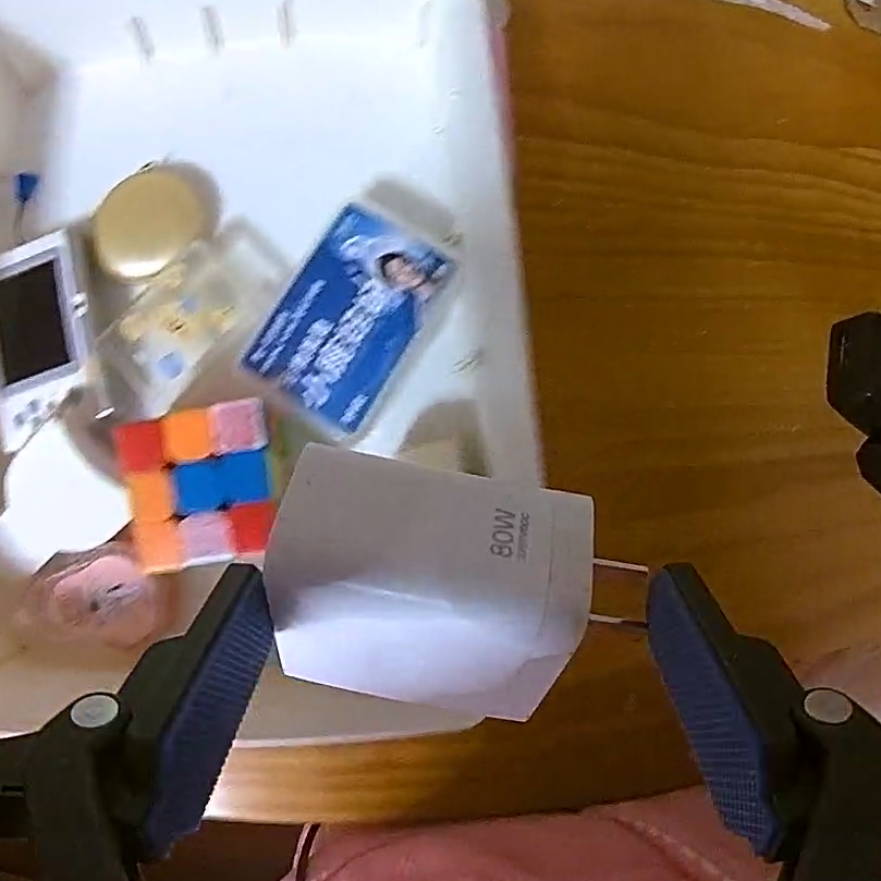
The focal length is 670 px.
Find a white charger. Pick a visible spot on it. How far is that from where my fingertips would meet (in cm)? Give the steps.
Where the fingertips would meet: at (452, 576), depth ≈ 13.1 cm
White charger: at (442, 590), depth ≈ 11.1 cm
Ahead = object depth - fingertip depth = 11.1 - 13.1 = -2.0 cm
Right of the fingertips ≈ -0.2 cm
Down from the fingertips ≈ -0.2 cm
Straight-line distance = sqrt(ahead^2 + right^2 + down^2) = sqrt((-2.0)^2 + (-0.2)^2 + (-0.2)^2) = 2.0 cm
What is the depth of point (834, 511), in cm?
31.1
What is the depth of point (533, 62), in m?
0.317
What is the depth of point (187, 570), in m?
0.264
